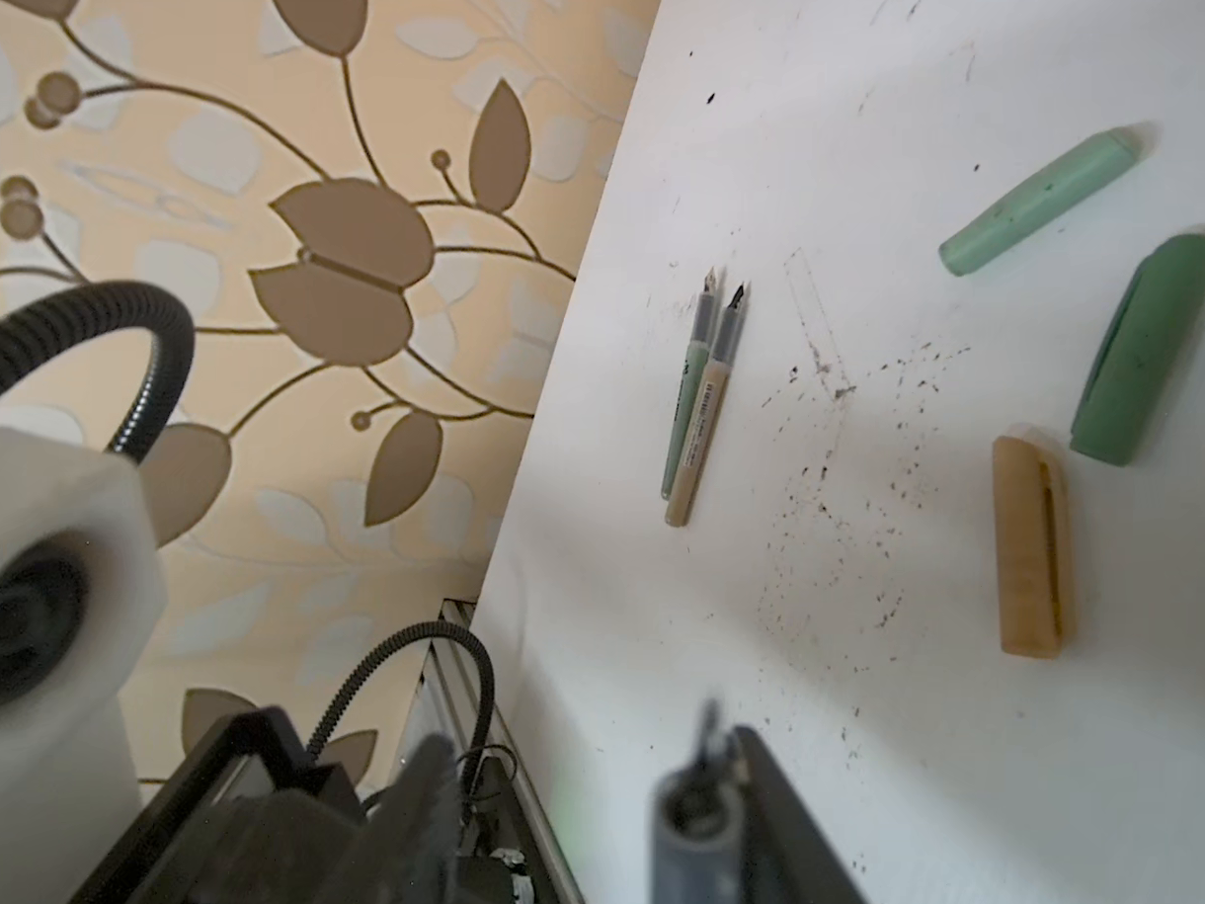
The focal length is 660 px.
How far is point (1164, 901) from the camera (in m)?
0.15
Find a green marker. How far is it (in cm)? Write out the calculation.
Location: (705, 299)
Opposite edges: (667, 498), (714, 271)
Span in pixels = √((714 − 667)² + (498 − 271)²) = 232 px
Actual span ≈ 11.8 cm
Distance from the camera = focal length × actual span / span in pixels = 660 × 11.8 / 232 = 33.6 cm
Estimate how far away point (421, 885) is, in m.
0.08
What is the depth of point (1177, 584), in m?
0.16
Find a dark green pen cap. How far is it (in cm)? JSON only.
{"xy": [1160, 308], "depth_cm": 17.4}
